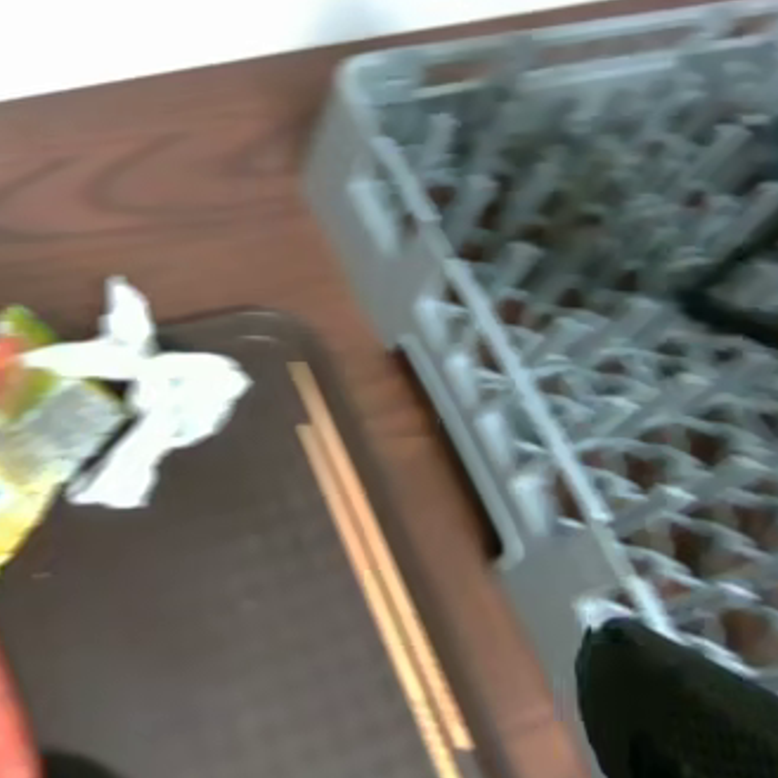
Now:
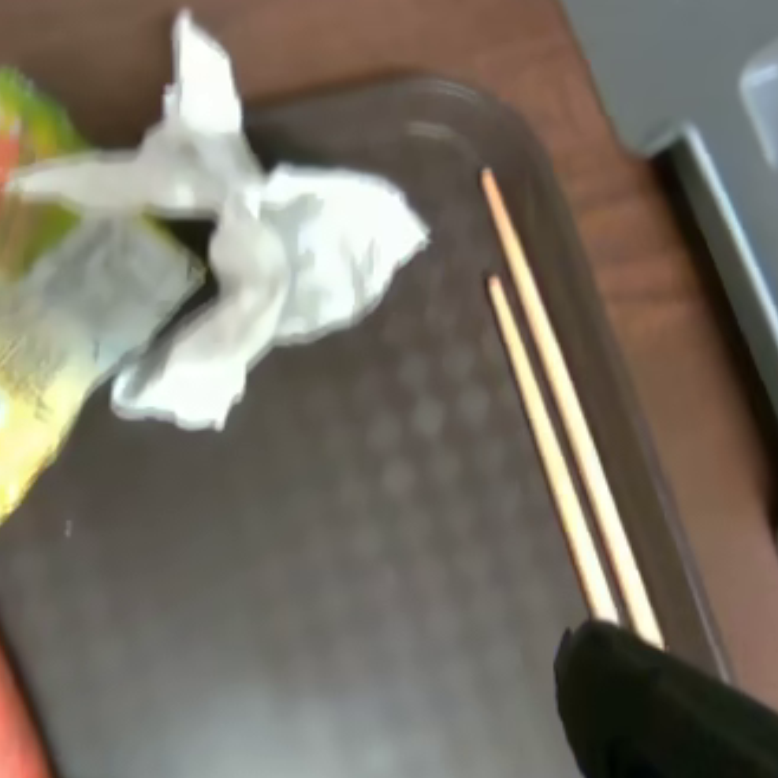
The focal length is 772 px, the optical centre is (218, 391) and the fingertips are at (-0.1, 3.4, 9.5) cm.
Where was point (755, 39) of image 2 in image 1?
[414, 286]
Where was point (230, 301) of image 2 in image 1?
[143, 429]
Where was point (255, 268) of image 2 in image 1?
[158, 409]
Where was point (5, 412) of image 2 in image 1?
[7, 498]
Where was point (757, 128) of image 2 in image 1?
[425, 332]
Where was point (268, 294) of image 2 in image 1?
[164, 419]
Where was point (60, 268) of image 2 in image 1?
[42, 413]
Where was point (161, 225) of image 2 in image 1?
[103, 387]
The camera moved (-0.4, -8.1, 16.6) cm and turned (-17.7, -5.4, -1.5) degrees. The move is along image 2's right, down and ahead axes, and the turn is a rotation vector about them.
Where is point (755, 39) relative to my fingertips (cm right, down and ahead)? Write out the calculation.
In image 1: (414, 286)
Lens distortion: small
With the camera's turn undone = (414, 286) rotated by (17.7, 5.4, 1.5) degrees = (524, 23)
Disparity in x = 524 - 755 = -231 px
Pixels from centre = 524 - 218 = 306 px
Depth = (focal length × move right - pixels from centre × move ahead) / disparity = (772 × (-0.4) - 306 × 16.6) / (-231) = (-308.8 - 5079.6) / (-231) = -5388.4 / (-231) = 23.3 cm
Right of the camera ≈ 16.5 cm
Down from the camera ≈ -10.8 cm
From the fingertips = (right, down, depth) - fingertips = (16.5, -10.8, 23.3) - (-0.1, 3.4, 9.5) = (16.6, -14.2, 13.8) cm
If I closed now, would that point be between the fingertips? no
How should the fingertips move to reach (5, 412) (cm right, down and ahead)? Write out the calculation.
In image 1: (7, 498)
Lens distortion: small
With the camera's turn undone = (7, 498) rotated by (17.7, 5.4, 1.5) degrees = (83, 253)
Disparity in y = 253 - 412 = -159 px
Pixels from centre = 253 - 391 = -138 px
Depth = (focal length × move down - pixels from centre × move ahead) / disparity = (772 × (-8.1) - (-138) × 16.6) / (-159) = (-6253.2 - (-2290.8)) / (-159) = -3962.4 / (-159) = 24.9 cm
Right of the camera = (x - centre x) × depth / focal length = (5 - 218) × 24.9 / 772 = -6.9 cm
Down from the camera = (y - centre y) × depth / focal length = (412 - 391) × 24.9 / 772 = 0.7 cm
From the fingertips = (right, down, depth) - fingertips = (-6.9, 0.7, 24.9) - (-0.1, 3.4, 9.5) = (-6.8, -2.7, 15.4) cm
If I closed now, would that point be between the fingertips? no
